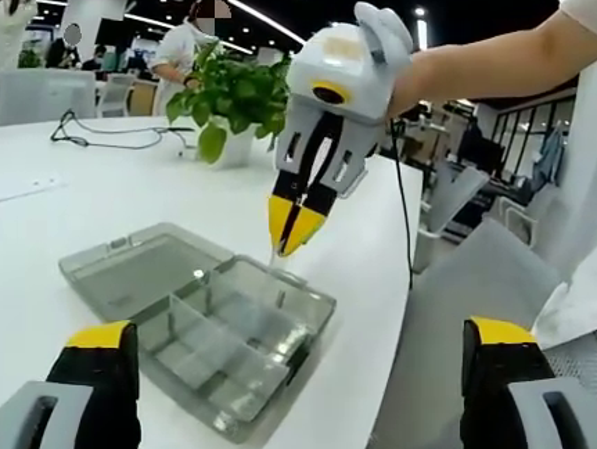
- Quick one: depth of the spot at pixel (256, 214)? Tell me briefly.
- Close to 522 mm.
- how far between the spot at pixel (254, 248) and the spot at pixel (83, 276)
Tell me briefly.
- Looks like 239 mm.
- Compared with the spot at pixel (359, 101), is the spot at pixel (448, 327) farther from the camera? (yes/no)
- yes
- What's the distance to the spot at pixel (362, 431) from the camera position? Tell me briefly.
- Estimated at 190 mm.
- What's the camera depth reading for the spot at pixel (83, 276)? Answer in a sentence.
- The depth is 219 mm.
